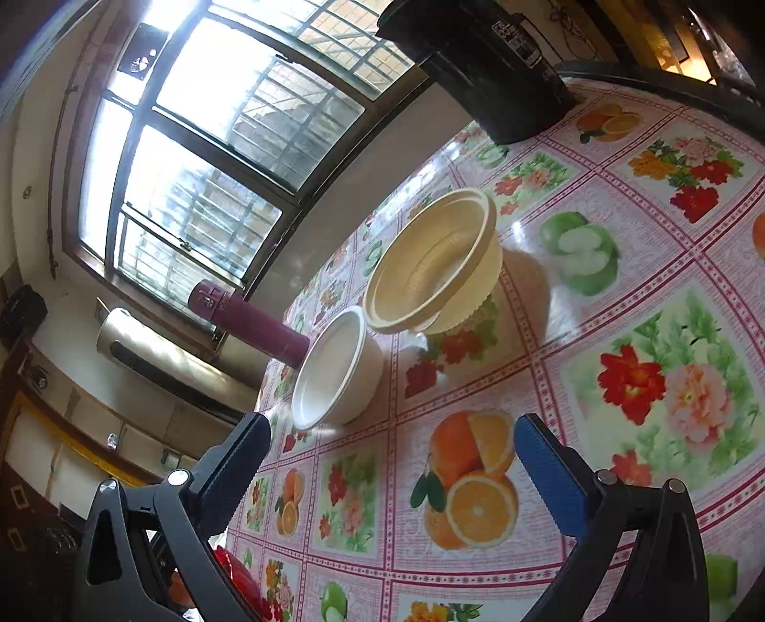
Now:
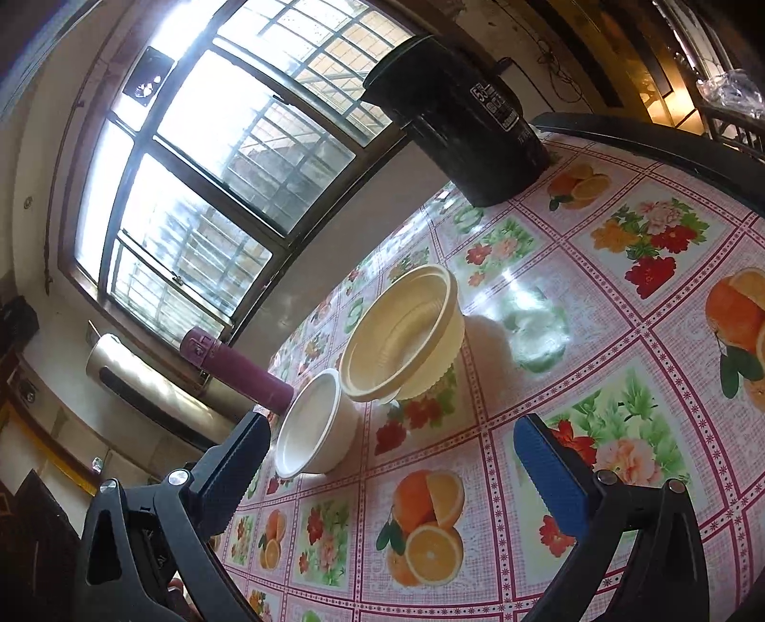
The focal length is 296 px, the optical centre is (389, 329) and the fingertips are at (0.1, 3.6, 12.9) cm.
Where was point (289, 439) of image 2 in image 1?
[306, 387]
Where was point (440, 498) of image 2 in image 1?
[487, 442]
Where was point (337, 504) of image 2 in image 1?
[362, 457]
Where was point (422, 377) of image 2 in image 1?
[457, 308]
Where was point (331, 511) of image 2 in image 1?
[355, 466]
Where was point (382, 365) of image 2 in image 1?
[410, 296]
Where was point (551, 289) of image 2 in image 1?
[593, 213]
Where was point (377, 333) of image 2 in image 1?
[402, 268]
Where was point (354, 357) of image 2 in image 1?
[379, 290]
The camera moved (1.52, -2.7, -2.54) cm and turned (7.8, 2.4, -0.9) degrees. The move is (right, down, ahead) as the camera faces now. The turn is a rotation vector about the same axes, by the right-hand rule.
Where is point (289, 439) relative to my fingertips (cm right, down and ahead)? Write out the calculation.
Match in image 1: (306, 387)
Lens distortion: small
With the camera's turn undone = (306, 387) rotated by (-7.8, -2.4, 0.9) degrees = (288, 430)
Shift in y = 430 - 439 = -9 px, too small to triangulate
Depth by eye ≈ 32.2 cm
Right of the camera ≈ -12.1 cm
Down from the camera ≈ 13.2 cm
Offset = (right, down, depth) - fingertips = (-12.1, 13.2, 32.2) - (0.1, 3.6, 12.9) = (-12.2, 9.6, 19.3) cm
Between the fingers? no
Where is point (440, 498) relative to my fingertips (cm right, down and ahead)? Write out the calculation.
Match in image 1: (487, 442)
Lens distortion: noticeable, but triangulation still works here
With the camera's turn undone = (487, 442) rotated by (-7.8, -2.4, 0.9) degrees = (477, 491)
Shift in x = 477 - 440 = 37 px
Pixels from centre = 477 - 389 = 88 px
Depth = (focal length × move right - pixels from centre × move ahead) / shift = (296 × 1.52 - 88 × (-2.54)) / 37 = (449.92 - (-223.52)) / 37 = 673.44 / 37 = 18.2 cm
Right of the camera ≈ 3.6 cm
Down from the camera ≈ 12.0 cm
Offset = (right, down, depth) - fingertips = (3.6, 12.0, 18.2) - (0.1, 3.6, 12.9) = (3.5, 8.4, 5.3) cm
Between the fingers? no
